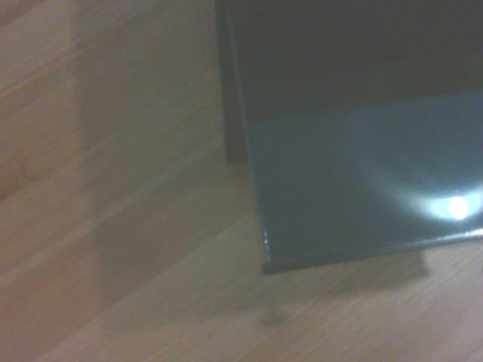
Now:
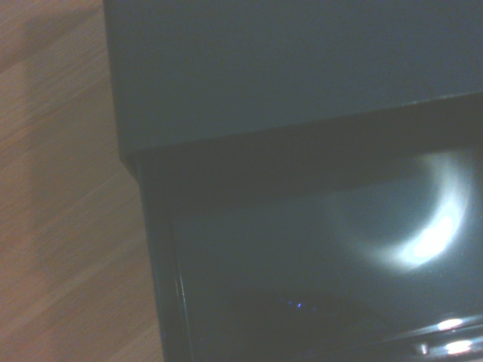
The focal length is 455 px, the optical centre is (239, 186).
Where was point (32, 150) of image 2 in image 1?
[79, 74]
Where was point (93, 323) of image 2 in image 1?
[141, 242]
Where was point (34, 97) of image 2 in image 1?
[81, 23]
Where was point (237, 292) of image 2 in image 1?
[285, 216]
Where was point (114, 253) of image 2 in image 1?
[161, 176]
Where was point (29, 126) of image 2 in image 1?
[77, 50]
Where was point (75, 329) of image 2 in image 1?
[124, 248]
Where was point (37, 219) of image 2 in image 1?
[85, 141]
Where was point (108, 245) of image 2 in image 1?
[155, 168]
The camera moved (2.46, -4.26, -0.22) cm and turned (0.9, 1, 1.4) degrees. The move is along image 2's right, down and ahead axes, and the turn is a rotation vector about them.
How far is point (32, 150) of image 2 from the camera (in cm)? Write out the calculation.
Same point in image 1: (79, 74)
Lens distortion: small
Without the rotation = (79, 74) rotated by (-0.9, -1, -1.4) degrees = (68, 85)
Disparity in y = 85 - 150 = -65 px
Pixels from centre = 85 - 186 = -101 px
Depth = (focal length * move down - pixels from centre * move ahead) / disparity = (455 * (-4.26) - (-101) * (-0.22)) / (-65) = (-1938.3 - 22.22) / (-65) = -1960.52 / (-65) = 30.2 cm
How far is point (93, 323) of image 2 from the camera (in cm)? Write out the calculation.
Same point in image 1: (141, 242)
Lens distortion: small
Without the rotation = (141, 242) rotated by (-0.9, -1, -1.4) degrees = (134, 252)
Disparity in y = 252 - 323 = -71 px
Pixels from centre = 252 - 186 = 66 px
Depth = (focal length * move down - pixels from centre * move ahead) / disparity = (455 * (-4.26) - 66 * (-0.22)) / (-71) = (-1938.3 - (-14.52)) / (-71) = -1923.78 / (-71) = 27.1 cm
